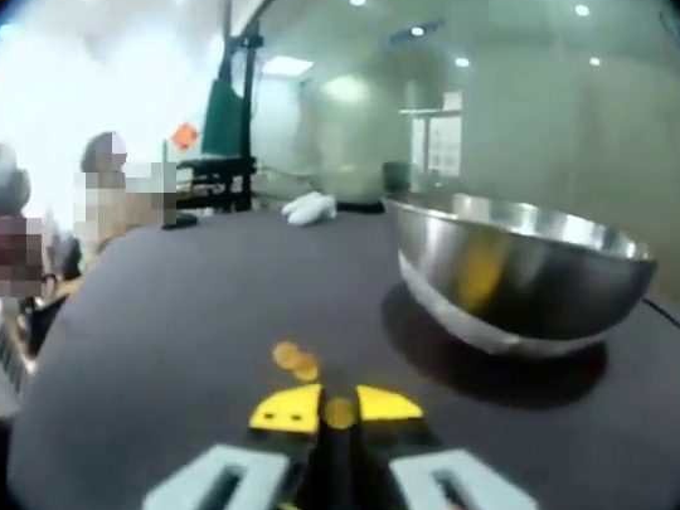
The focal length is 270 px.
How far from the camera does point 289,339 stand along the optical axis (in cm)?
17.0

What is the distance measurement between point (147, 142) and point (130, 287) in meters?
3.471

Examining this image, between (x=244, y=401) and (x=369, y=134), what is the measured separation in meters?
0.819

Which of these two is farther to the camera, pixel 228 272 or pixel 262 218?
pixel 262 218

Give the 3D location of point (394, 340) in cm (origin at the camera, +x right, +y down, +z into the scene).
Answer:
(3.7, 5.8, 17.0)

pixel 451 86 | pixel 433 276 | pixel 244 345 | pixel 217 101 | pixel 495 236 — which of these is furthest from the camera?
pixel 217 101

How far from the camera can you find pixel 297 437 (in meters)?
0.064

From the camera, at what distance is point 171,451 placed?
0.246 feet

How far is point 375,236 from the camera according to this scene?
0.458 m

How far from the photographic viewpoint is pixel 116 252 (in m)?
0.361

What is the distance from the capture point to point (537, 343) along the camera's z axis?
0.092 metres

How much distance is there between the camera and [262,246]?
387 millimetres

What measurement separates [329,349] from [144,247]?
0.430 m

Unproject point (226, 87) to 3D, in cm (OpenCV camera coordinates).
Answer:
(-37.7, -56.3, 69.4)

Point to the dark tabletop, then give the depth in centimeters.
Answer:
(176, 326), 17.2 centimeters

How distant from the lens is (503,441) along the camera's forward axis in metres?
0.083

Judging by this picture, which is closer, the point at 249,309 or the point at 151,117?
the point at 249,309

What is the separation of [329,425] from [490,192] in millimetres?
569
